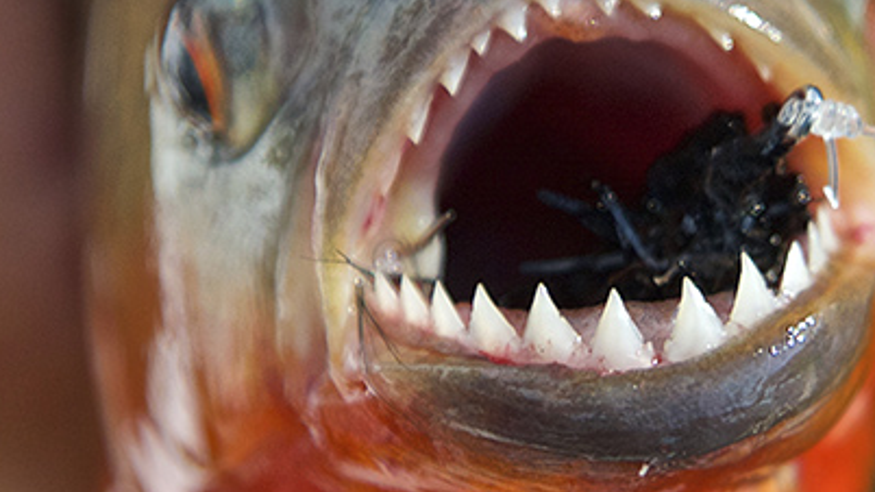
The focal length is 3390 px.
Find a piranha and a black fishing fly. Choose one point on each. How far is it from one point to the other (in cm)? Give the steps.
Piranha: pixel (460, 138), depth ≈ 19.4 cm
Black fishing fly: pixel (688, 216), depth ≈ 18.4 cm
Offset in the image plane ≈ 1.3 cm
Depth offset = 19.4 − 18.4 = 1.0 cm
Total distance = √(offset in the image plane² + depth offset²) = √(1.3² + 1.0²) = 1.6 cm
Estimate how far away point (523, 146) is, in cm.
20.0
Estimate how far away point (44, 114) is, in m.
0.250
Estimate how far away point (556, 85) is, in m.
0.198
